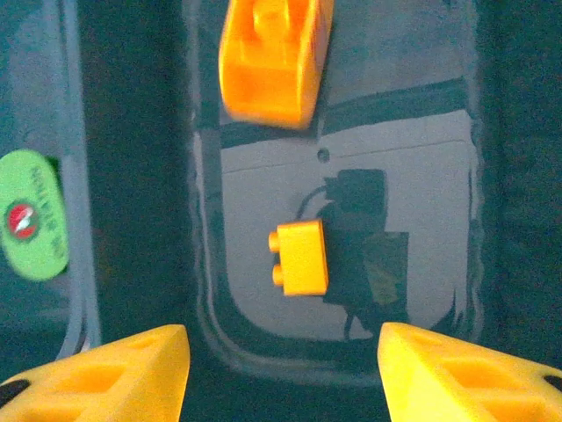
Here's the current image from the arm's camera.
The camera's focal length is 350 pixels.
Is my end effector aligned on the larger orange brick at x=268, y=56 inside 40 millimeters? no
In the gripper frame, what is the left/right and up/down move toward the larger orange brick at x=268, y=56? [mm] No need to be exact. left 5 millimeters, then up 68 millimeters
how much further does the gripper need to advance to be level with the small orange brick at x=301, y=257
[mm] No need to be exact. 62 millimeters
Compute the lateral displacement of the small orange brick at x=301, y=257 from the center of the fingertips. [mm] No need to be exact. right 9 millimeters
